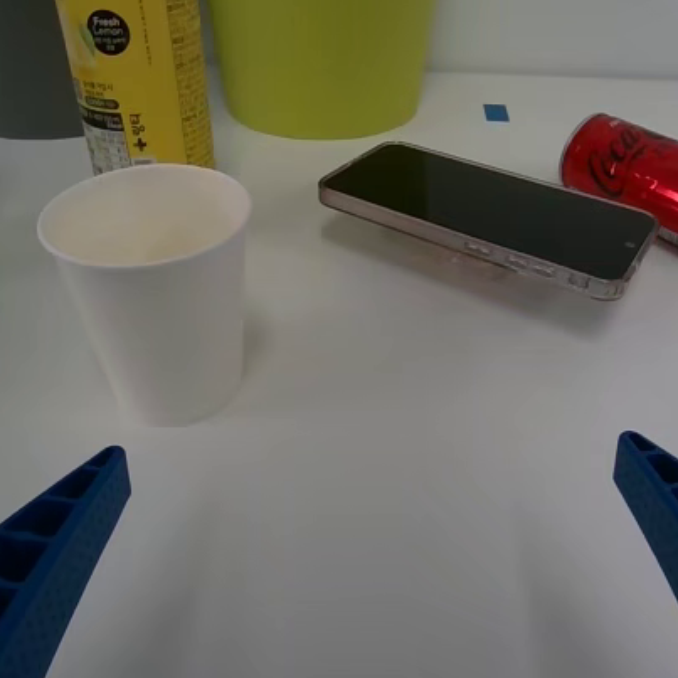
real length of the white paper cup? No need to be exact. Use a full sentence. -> The length of the white paper cup is about 10 cm.
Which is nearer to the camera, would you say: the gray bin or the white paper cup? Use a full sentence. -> Between the gray bin and the white paper cup, the lens is nearest to the white paper cup.
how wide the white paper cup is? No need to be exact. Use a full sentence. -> The true width of the white paper cup is 6 cm.
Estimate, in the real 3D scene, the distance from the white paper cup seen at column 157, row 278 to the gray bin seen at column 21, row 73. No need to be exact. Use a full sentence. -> The actual distance between the white paper cup seen at column 157, row 278 and the gray bin seen at column 21, row 73 is close to 32 cm.
